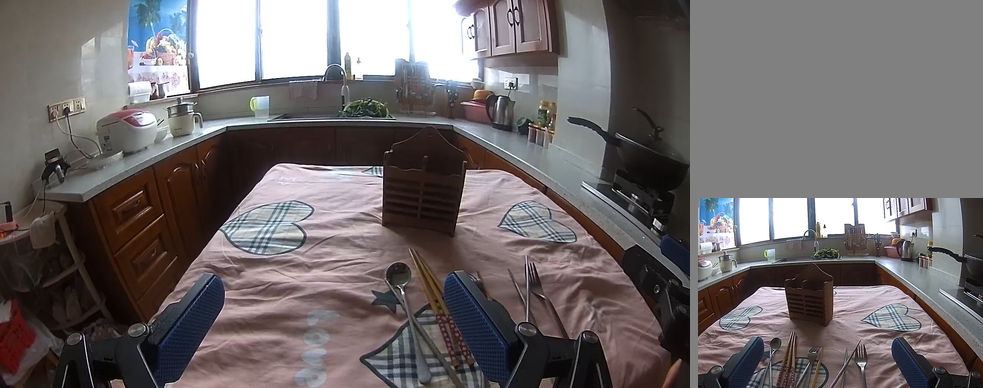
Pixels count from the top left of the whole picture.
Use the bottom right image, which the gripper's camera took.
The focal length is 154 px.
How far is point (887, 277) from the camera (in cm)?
111.1
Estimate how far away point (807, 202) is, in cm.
203.6
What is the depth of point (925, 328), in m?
0.389
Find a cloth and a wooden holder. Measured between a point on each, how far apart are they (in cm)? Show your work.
Cloth: pixel (886, 371), depth: about 27.1 cm
Wooden holder: pixel (809, 297), depth: about 46.9 cm
Gap across the image: about 22.9 cm
Depth gap = 46.9 - 27.1 = 19.8 cm
Total distance = sqrt(gap across the image^2 + depth gap^2) = sqrt(22.9^2 + 19.8^2) = 30.3 cm
